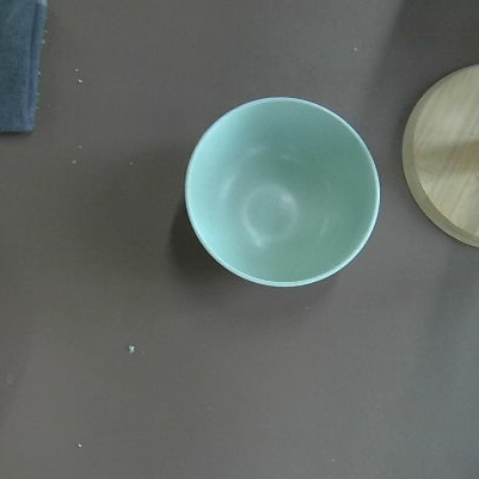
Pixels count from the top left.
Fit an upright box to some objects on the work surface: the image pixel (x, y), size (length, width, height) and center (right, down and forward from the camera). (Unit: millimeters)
mint green cup: [280, 191], [130, 130, 55], [28, -29, 417] mm

